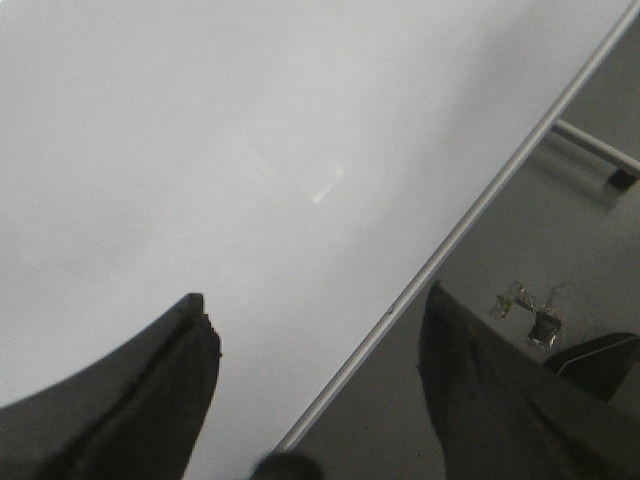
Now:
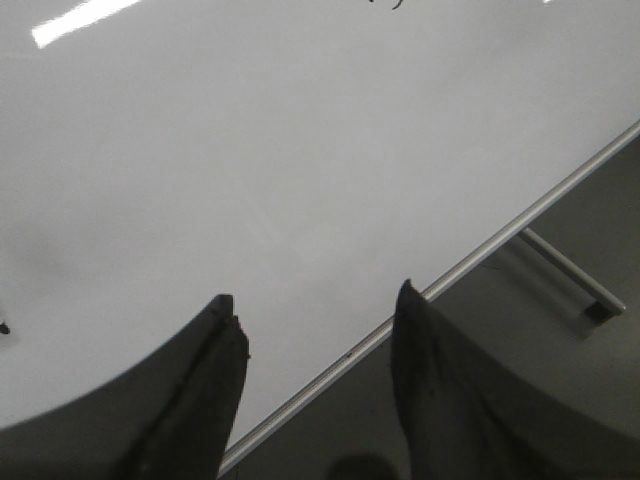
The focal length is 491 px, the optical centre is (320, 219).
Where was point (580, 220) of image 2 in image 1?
[591, 86]
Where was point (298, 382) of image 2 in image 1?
[346, 349]
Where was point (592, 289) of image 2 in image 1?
[613, 158]
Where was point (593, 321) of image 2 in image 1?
[618, 189]
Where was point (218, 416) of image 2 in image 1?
on the gripper
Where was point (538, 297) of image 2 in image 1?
[558, 177]
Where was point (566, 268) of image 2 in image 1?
[584, 142]
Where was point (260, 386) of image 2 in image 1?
[310, 364]
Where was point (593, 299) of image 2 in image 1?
[615, 168]
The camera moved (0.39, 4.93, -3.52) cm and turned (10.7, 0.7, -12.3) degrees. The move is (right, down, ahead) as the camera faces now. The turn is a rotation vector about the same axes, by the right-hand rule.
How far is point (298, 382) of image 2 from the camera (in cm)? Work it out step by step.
Match in image 1: (346, 349)
Lens distortion: small
With the camera's turn undone = (346, 349) rotated by (-10.7, -0.7, 12.3) degrees = (301, 455)
Shift in y = 455 − 382 = 73 px
Pixels from centre = 455 − 219 = 236 px
Depth = (focal length × move down − pixels from centre × move ahead) ÷ shift = (491 × 4.93 − 236 × (-3.52)) ÷ 73 = (2420.63 − (-830.72)) ÷ 73 = 3251.35 ÷ 73 = 44.5 cm
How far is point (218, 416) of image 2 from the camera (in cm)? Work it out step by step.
Match in image 1: it moves with the camera, so can't triangulate
Depth ≈ 10.2 cm
